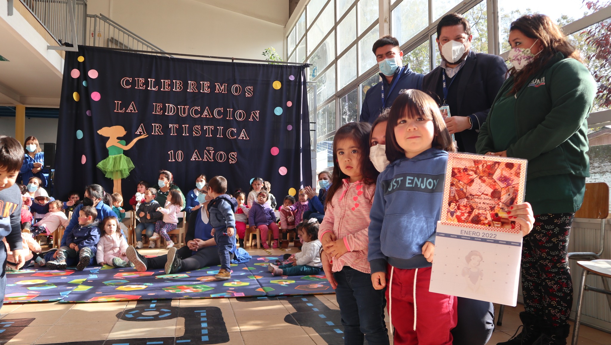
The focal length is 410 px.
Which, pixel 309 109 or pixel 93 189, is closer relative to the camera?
pixel 93 189

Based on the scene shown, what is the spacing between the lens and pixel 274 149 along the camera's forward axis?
7.13 m

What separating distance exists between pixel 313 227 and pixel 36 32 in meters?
5.27

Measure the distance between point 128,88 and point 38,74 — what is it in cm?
221

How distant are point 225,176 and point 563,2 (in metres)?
5.31

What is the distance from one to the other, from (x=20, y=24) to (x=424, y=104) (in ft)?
21.0

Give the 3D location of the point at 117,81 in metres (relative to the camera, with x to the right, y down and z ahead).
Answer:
(-2.99, -1.46, 6.57)

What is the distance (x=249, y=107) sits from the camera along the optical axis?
7148mm

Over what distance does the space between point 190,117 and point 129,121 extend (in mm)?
959

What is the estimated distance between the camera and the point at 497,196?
1070 millimetres

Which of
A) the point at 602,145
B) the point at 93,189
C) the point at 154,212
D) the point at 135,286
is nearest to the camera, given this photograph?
the point at 602,145

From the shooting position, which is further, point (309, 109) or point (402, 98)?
point (309, 109)

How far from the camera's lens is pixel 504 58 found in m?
3.20

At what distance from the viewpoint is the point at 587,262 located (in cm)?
172

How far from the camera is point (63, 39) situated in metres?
7.35

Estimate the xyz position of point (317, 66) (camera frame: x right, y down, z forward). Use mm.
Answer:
(253, -2213, 8633)

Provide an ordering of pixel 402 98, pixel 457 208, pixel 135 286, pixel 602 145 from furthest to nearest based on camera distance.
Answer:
pixel 135 286
pixel 602 145
pixel 402 98
pixel 457 208

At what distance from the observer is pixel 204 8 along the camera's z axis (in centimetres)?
1034

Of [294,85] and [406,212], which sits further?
[294,85]

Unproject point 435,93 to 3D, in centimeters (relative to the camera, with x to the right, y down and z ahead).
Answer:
(67, -41, 213)

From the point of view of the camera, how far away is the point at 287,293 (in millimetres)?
3123

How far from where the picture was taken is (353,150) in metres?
1.62

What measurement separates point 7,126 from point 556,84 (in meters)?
14.0
